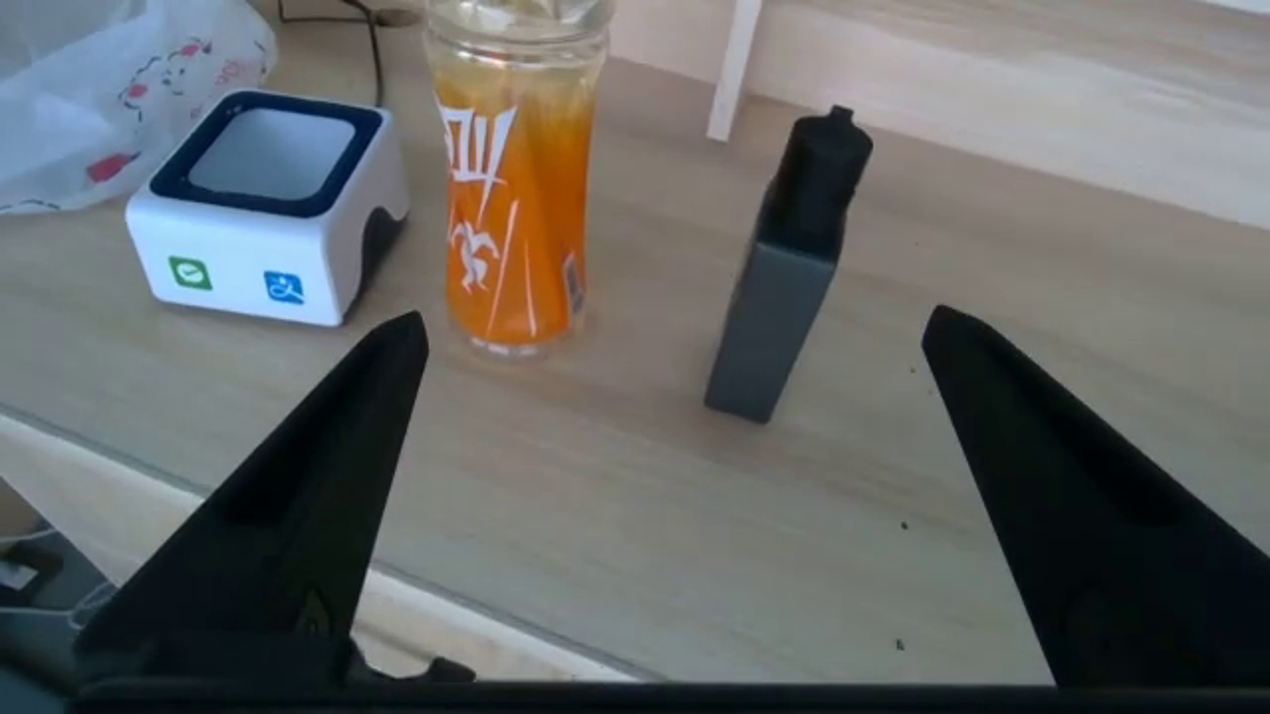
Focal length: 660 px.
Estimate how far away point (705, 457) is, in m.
0.317
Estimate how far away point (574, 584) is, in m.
0.270
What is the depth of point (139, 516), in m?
0.319
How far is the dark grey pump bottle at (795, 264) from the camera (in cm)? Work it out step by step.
True size: about 3.2 cm
Edges: (748, 249), (831, 276)
Apparent size = sqrt((831 - 748)^2 + (276 - 249)^2) = 87 px
Distance = focal length * true size / apparent size = 660 * 3.2 / 87 = 24.3 cm
